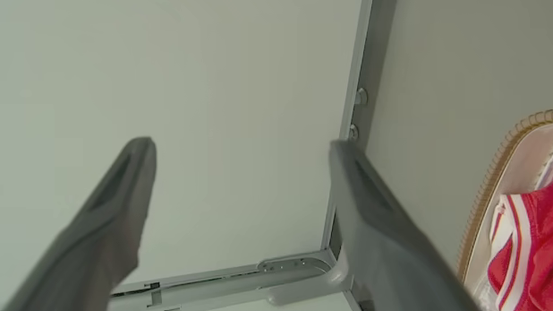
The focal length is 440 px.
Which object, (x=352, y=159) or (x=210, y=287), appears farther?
(x=210, y=287)

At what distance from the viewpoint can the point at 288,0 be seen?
714 millimetres

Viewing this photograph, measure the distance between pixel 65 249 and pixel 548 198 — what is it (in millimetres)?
447

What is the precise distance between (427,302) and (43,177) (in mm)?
824

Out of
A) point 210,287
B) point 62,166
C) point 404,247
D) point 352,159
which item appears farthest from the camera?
point 210,287

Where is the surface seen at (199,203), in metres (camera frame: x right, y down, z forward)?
(-0.160, 0.098, 0.908)

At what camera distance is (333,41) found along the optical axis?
783mm

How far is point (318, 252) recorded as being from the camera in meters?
1.094

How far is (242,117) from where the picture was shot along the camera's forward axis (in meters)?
0.819

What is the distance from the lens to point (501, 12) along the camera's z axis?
58.7 centimetres

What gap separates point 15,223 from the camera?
80.3cm

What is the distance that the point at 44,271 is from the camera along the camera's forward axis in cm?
7.2

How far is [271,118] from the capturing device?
2.756 feet

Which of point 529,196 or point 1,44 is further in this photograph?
point 1,44

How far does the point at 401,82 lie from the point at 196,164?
41.3 cm

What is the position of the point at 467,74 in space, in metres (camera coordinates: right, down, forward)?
(0.277, -0.119, 0.664)

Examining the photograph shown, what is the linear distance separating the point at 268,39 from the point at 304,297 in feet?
1.761

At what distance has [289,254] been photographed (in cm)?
107.2

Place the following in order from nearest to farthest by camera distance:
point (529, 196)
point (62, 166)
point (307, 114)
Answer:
point (529, 196), point (62, 166), point (307, 114)

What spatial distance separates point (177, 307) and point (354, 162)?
0.884 metres

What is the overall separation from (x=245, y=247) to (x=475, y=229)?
0.623 meters

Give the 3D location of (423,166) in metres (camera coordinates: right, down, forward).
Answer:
(0.252, 0.017, 0.796)
